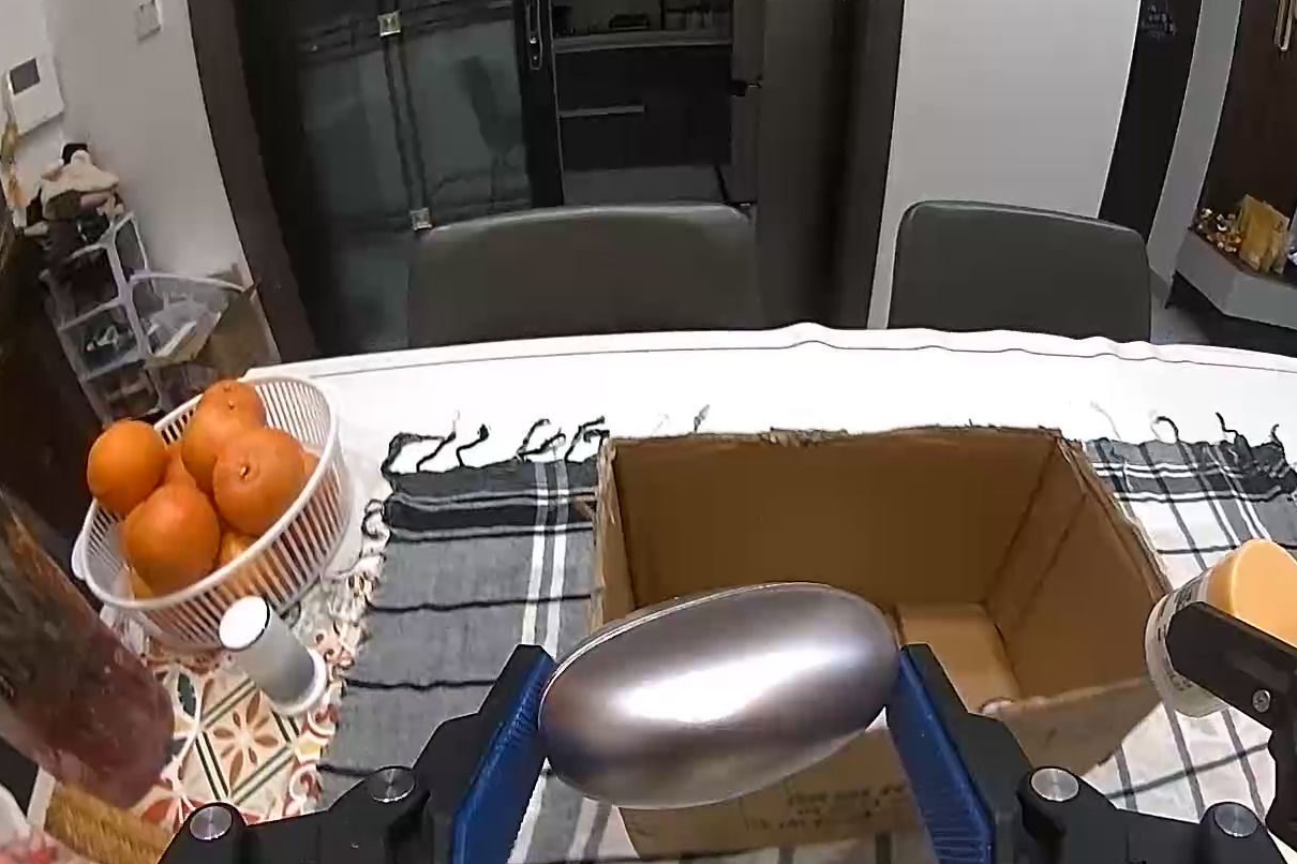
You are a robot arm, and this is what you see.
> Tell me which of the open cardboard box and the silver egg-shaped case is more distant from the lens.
open cardboard box
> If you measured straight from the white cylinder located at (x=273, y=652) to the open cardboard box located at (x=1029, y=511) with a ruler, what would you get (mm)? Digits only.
438
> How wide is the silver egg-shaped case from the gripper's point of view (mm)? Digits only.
34
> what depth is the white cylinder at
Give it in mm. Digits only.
311
